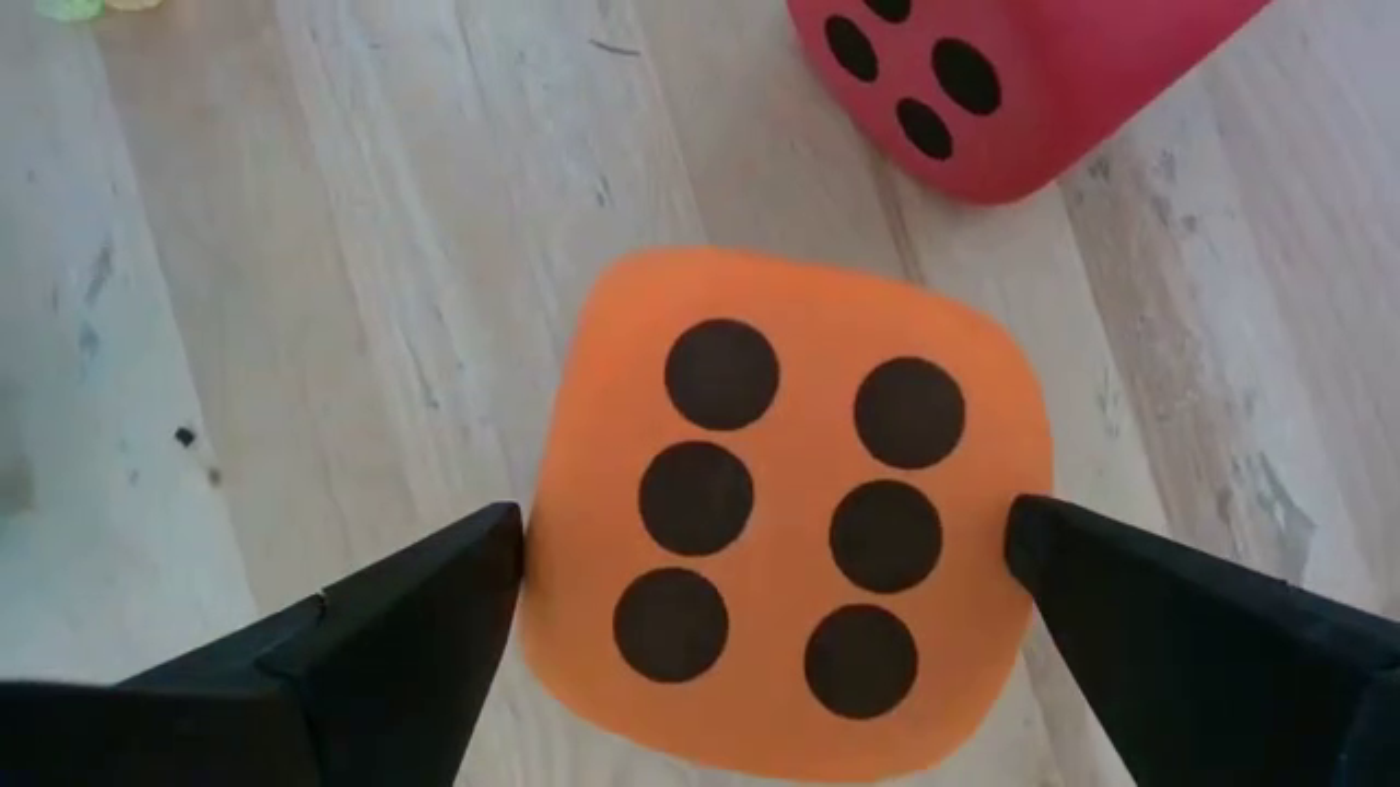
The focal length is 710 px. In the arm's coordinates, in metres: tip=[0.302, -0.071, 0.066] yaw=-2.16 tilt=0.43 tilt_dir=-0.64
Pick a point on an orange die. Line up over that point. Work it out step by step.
Orange die: at (775, 608)
Going straight down, the gripper lands at: (771, 524)
Error right in the picture ≈ 0.000 m
Error up in the picture ≈ -0.011 m
Picture right, in the arm's axes = (cos(yaw), sin(yaw)) = (cos(-2.16), sin(-2.16)) = (-0.556, -0.831)
Picture up, in the arm's axes = (-sin(yaw), cos(yaw)) = (0.831, -0.556)
Move = error right × picture right + error up × picture up = 0.000 × (-0.556, -0.831) + (-0.011) × (0.831, -0.556) = (-0.009, 0.006) m
Target = tip + move = (0.302, -0.071) + (-0.009, 0.006) = (0.293, -0.065) m
Length of the move = √((-0.009)² + 0.006²) = 0.011 m
Lined up to begin with (within 0.02 m)? 0.011 < 0.02, so yes
